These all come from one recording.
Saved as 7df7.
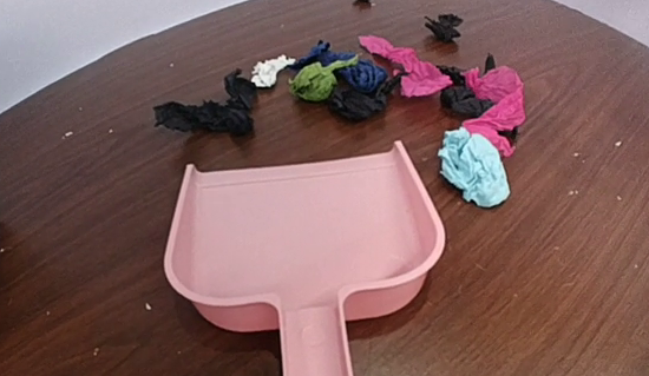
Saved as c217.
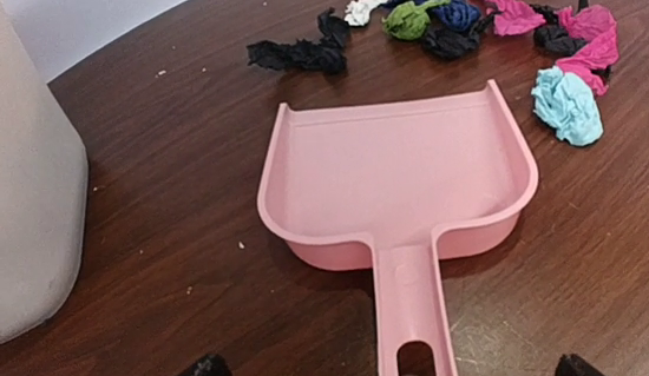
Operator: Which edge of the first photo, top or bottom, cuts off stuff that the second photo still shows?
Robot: bottom
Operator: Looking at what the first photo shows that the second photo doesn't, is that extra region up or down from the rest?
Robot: up
